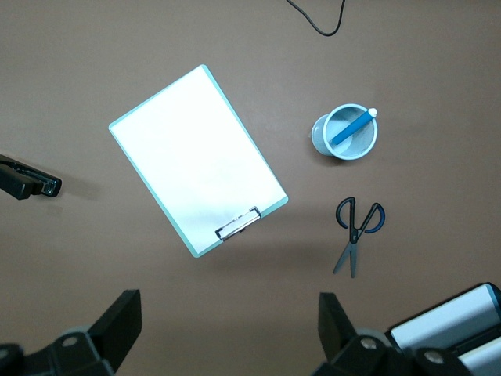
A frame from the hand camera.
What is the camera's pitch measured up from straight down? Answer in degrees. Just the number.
5

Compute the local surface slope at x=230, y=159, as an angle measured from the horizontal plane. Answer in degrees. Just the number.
0

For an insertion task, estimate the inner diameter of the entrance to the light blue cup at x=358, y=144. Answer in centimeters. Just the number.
8.1

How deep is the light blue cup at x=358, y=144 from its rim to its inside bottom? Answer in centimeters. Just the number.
8.9

